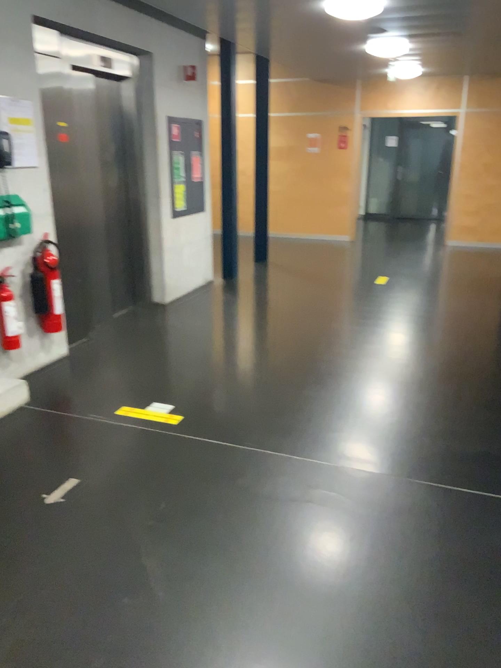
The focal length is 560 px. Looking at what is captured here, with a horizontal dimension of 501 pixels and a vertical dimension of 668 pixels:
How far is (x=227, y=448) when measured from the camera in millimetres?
2906

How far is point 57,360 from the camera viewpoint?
13.1 ft

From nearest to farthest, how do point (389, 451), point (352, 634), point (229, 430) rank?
1. point (352, 634)
2. point (389, 451)
3. point (229, 430)

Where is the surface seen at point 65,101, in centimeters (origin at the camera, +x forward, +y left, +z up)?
(431, 143, 174)

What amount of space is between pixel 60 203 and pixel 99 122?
943 mm

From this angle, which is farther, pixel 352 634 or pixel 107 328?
pixel 107 328

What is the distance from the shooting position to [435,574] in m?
2.05

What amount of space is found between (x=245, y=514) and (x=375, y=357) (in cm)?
210

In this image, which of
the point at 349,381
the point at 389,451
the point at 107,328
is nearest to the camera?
the point at 389,451

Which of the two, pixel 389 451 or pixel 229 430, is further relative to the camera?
pixel 229 430

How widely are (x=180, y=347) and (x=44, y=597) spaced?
8.46 ft

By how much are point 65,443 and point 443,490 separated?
1.91 m

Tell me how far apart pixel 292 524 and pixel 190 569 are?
1.54ft

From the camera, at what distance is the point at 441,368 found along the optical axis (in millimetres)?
3959

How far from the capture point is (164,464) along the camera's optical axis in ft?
9.02

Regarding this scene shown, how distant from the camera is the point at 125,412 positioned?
327 centimetres

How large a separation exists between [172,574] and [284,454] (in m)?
0.98

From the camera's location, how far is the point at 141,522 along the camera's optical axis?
2.32m

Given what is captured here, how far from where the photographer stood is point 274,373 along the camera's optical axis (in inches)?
153

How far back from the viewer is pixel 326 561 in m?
2.10

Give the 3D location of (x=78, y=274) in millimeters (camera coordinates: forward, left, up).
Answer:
(4516, 1389, 427)

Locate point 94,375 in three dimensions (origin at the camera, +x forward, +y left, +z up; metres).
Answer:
(3.78, 1.06, -0.33)

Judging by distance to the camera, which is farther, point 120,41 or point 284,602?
point 120,41
